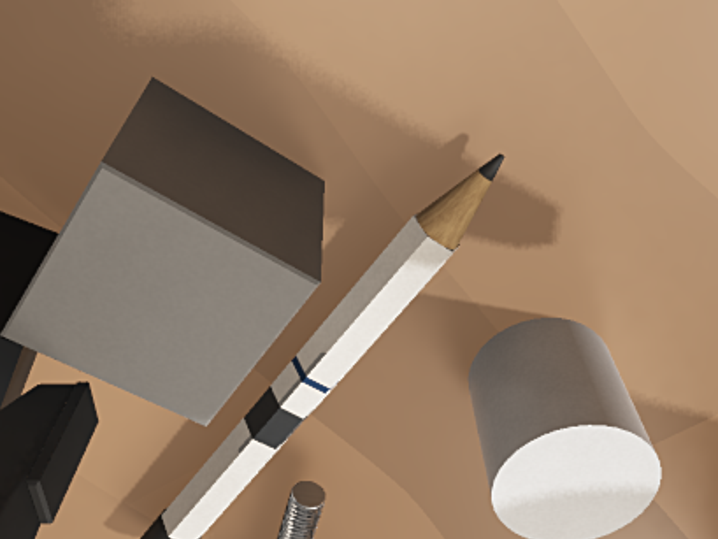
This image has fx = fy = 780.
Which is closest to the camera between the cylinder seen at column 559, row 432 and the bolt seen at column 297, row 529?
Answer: The cylinder
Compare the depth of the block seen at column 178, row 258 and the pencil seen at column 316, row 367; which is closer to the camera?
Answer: The block
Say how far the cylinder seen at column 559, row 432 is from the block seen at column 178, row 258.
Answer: Approximately 6.9 cm
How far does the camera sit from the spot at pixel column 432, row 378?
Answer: Approximately 16.4 cm
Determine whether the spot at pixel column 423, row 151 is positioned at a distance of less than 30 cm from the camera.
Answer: Yes
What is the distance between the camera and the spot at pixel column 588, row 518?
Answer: Approximately 14.3 cm
